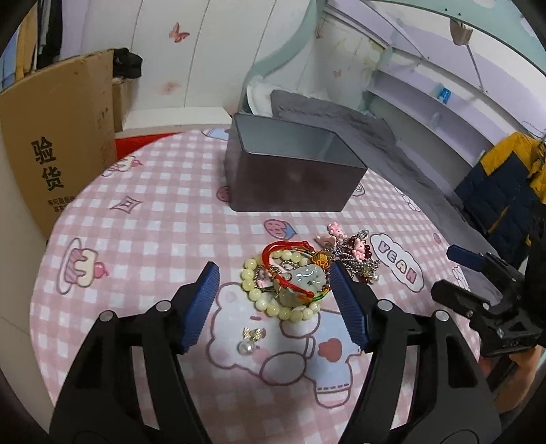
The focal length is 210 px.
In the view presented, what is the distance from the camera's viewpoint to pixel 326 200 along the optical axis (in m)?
0.232

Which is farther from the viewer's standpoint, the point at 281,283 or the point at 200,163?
the point at 200,163

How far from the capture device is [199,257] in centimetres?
15.9

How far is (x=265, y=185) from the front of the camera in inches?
7.59

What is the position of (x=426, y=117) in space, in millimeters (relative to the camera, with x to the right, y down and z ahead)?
(1156, -708, 1183)

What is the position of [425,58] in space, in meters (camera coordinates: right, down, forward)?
(1.222, -1.234, 1.037)

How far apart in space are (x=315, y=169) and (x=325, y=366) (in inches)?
6.67

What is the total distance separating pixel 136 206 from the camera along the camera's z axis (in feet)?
0.562

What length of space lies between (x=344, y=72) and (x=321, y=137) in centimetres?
159.0

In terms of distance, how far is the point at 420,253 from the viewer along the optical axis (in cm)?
24.6

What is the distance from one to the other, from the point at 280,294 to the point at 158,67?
133.5cm

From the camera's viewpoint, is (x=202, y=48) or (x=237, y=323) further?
(x=202, y=48)

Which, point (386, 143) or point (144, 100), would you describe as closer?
point (144, 100)

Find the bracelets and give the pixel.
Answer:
(285, 283)

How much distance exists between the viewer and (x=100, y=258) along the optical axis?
0.406 ft

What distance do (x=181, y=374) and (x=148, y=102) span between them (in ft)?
4.607

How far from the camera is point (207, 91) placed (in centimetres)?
114.6

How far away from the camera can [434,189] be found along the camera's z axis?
971 mm
